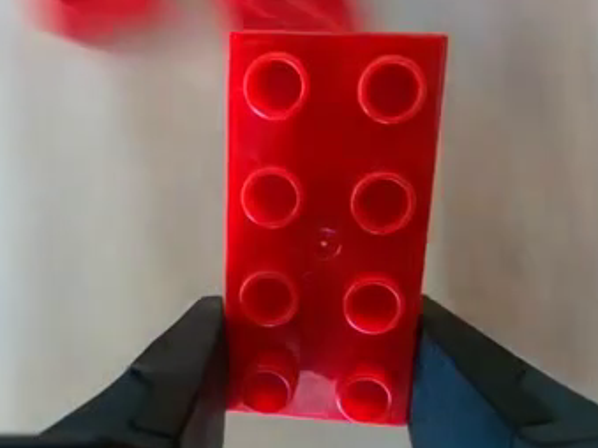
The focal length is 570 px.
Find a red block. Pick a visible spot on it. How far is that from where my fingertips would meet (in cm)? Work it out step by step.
Where the fingertips would meet: at (314, 327), depth: about 11.0 cm
Red block: at (334, 99), depth: about 8.2 cm
Ahead = object depth - fingertip depth = 8.2 - 11.0 = -2.8 cm
Right of the fingertips: about 0.0 cm
Down from the fingertips: about -3.7 cm
Total distance = sqrt(ahead^2 + right^2 + down^2) = sqrt((-2.8)^2 + 0.0^2 + (-3.7)^2) = 4.6 cm
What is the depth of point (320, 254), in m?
0.088
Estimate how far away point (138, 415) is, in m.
0.063
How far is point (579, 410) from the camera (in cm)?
6.5
